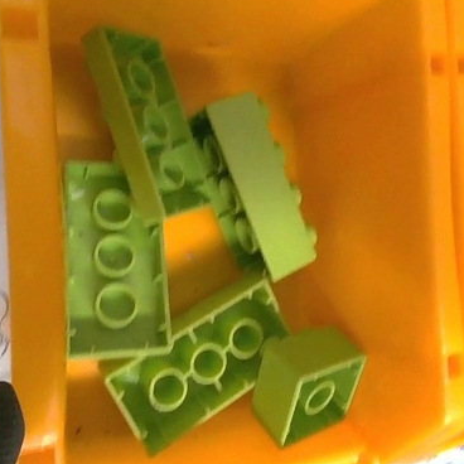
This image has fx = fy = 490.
Assuming the lime green lego seen at (312, 368) stays put, should the lime-brick bin seen at (320, 20) be carried down or up in the picture to reach it? Down
If the gripper stays put, must the lime-brick bin seen at (320, 20) move to the right to align with it? Reply YES or NO. NO
With the gripper held fixed, is a leftward move what the lime green lego seen at (312, 368) needs to line up with it? Reply YES or NO. YES
